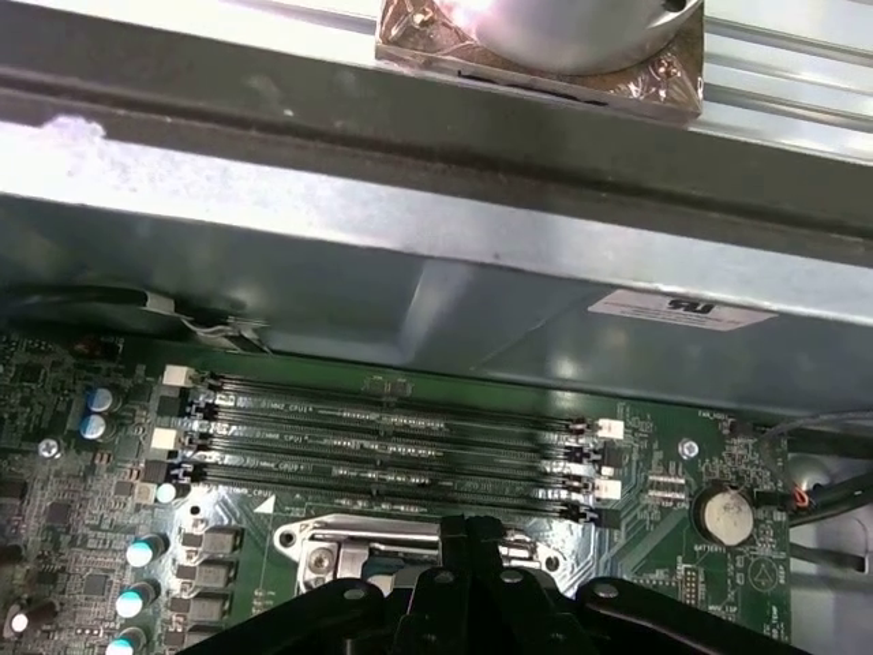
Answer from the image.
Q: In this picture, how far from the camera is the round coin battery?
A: 201 mm.
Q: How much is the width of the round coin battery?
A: 24 mm.
